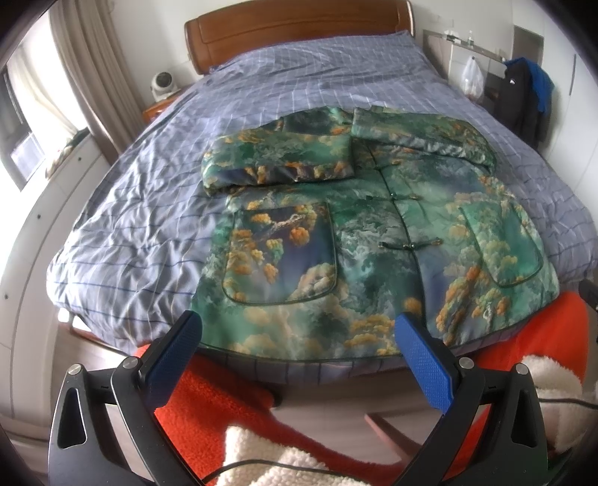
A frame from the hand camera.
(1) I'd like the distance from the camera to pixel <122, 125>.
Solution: 1.456 m
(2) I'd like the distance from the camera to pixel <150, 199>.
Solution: 0.462 m
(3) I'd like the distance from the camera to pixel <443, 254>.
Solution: 0.253 m
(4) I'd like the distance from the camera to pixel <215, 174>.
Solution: 0.386 m
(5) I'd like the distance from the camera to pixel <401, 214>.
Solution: 0.304 m
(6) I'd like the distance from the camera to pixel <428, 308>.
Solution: 0.232 m
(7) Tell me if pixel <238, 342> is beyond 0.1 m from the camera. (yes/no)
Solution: yes
